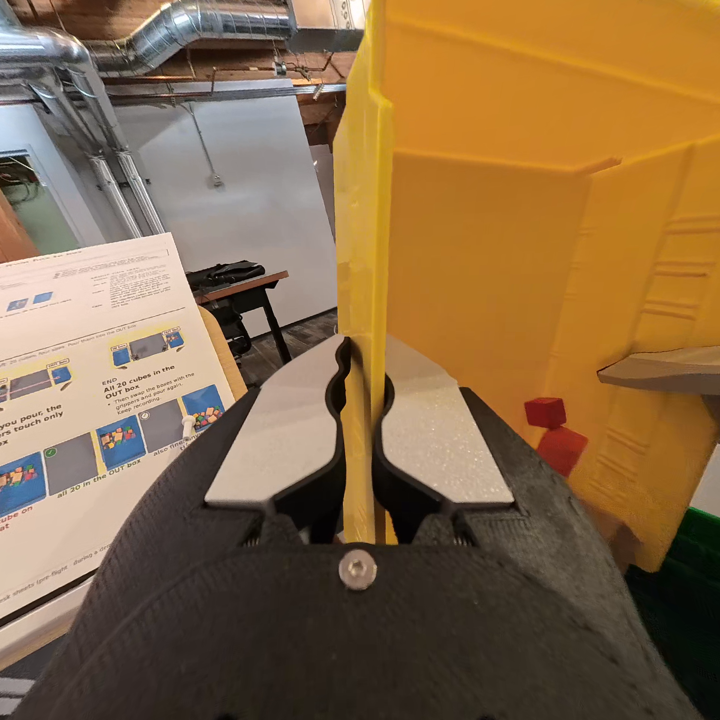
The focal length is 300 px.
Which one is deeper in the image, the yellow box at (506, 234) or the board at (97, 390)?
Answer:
the board
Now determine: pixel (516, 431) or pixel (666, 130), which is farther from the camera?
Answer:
pixel (516, 431)
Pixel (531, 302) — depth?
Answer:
21.2 centimeters
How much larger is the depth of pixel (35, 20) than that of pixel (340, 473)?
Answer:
230.4 centimeters
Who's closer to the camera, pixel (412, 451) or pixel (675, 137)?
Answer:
pixel (412, 451)
